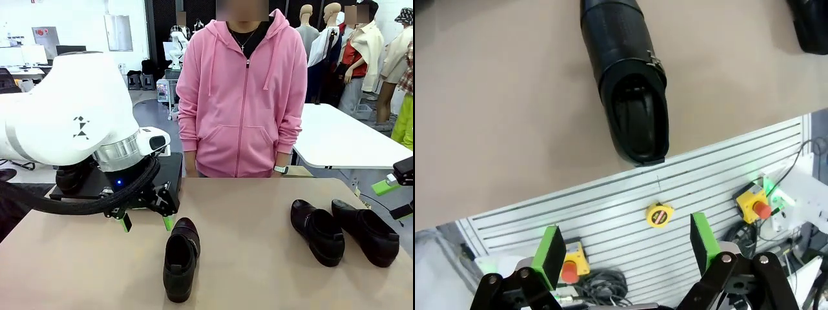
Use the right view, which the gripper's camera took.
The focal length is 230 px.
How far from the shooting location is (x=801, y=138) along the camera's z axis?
0.569 m

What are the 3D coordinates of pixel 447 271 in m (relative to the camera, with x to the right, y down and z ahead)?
(-1.240, 0.796, 1.193)

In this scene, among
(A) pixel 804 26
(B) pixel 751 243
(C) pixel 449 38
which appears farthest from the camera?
(B) pixel 751 243

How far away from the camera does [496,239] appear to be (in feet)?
1.689

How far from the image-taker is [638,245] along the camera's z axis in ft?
1.912

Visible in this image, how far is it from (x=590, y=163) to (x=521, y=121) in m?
0.120

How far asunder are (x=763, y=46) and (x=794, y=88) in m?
0.116

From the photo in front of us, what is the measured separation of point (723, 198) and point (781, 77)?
1.137 feet

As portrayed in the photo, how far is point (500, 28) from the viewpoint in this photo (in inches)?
10.40

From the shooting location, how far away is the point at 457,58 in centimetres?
26.4

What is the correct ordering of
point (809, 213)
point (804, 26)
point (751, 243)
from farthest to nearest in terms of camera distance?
point (751, 243) > point (809, 213) > point (804, 26)

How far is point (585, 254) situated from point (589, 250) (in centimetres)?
1.9

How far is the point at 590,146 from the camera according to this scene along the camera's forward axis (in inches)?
13.42

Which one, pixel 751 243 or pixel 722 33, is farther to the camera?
pixel 751 243

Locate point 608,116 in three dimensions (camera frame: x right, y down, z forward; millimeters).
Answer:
(-14, -45, 242)

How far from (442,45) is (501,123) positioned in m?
0.167

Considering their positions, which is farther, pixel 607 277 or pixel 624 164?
pixel 607 277

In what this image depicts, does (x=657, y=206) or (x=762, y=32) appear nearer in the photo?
(x=762, y=32)

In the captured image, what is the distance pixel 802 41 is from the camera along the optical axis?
325mm

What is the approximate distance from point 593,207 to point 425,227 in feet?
1.254

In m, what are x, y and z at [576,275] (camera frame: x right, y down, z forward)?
(-0.100, 0.254, 0.462)

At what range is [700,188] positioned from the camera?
558mm

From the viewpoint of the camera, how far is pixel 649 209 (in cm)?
53.7
